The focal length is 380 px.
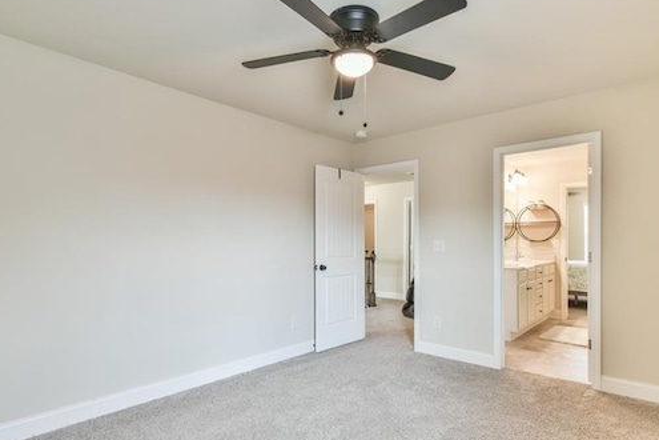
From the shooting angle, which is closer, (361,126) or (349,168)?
(361,126)

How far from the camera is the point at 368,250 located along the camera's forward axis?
8358 millimetres

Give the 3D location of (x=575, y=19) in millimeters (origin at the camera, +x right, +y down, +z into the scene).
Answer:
(1351, -1093, 2143)

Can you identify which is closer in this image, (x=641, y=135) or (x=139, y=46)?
(x=139, y=46)

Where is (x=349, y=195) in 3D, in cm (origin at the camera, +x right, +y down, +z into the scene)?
(24, -29, 456)

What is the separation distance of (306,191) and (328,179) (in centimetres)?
29

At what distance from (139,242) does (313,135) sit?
88.1 inches

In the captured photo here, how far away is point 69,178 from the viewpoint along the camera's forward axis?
253 cm

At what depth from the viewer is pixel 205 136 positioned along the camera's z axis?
10.8ft

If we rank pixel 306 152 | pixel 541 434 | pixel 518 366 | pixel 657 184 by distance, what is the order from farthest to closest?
pixel 306 152 → pixel 518 366 → pixel 657 184 → pixel 541 434

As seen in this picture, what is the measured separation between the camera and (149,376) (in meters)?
2.83

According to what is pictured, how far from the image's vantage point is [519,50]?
8.13 ft

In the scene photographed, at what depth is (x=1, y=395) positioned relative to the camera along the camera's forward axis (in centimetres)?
220

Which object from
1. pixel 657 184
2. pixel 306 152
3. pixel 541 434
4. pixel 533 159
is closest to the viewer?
pixel 541 434

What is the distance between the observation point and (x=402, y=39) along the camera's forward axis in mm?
2352

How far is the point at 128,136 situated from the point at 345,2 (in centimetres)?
184

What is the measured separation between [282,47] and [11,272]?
7.09 feet

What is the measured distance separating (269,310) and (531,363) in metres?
2.66

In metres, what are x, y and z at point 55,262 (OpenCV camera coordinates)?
(-1.78, 0.28, 2.44)

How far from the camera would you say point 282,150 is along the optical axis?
3.96m

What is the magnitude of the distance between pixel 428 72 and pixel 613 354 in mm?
2686

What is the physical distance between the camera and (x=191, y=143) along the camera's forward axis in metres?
3.20

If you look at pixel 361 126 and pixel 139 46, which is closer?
pixel 139 46
